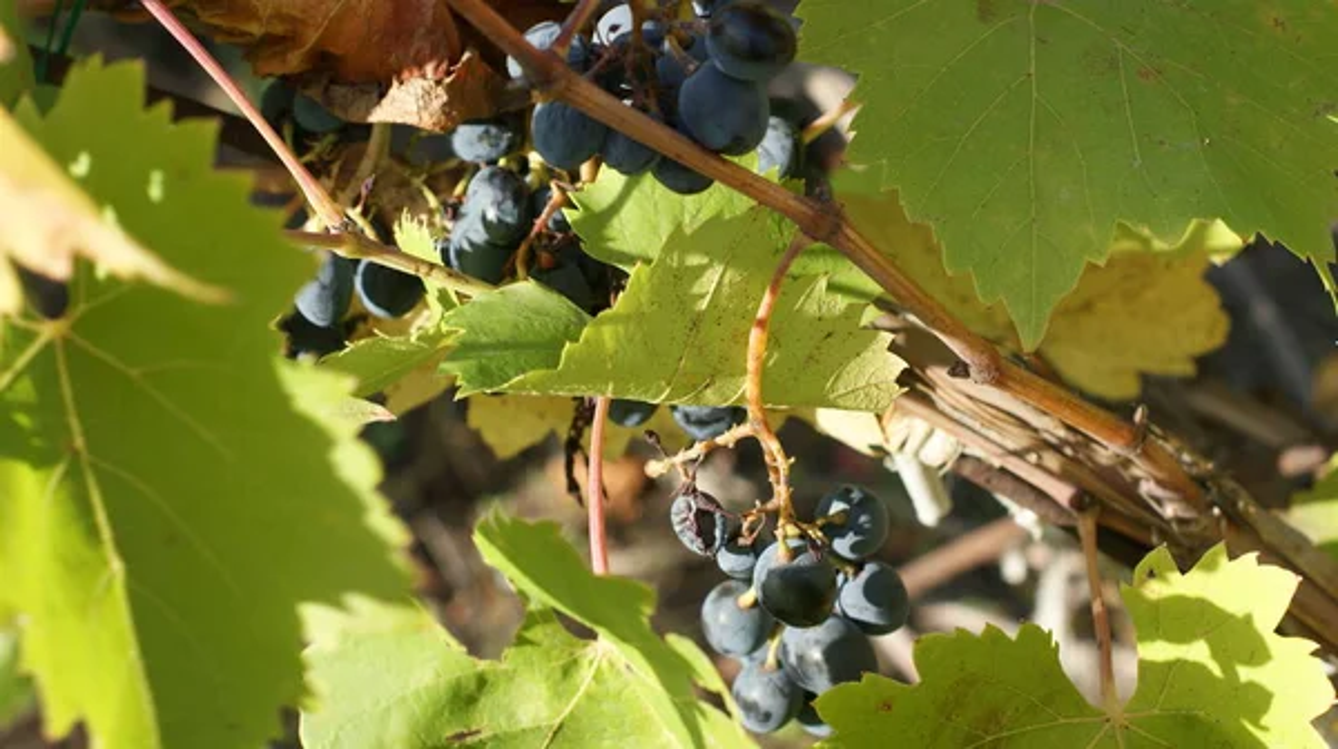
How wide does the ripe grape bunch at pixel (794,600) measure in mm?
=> Around 36 mm.
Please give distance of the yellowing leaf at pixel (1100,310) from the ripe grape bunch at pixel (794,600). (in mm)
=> Around 139 mm.
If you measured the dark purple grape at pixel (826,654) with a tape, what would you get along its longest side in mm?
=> Around 16 mm.
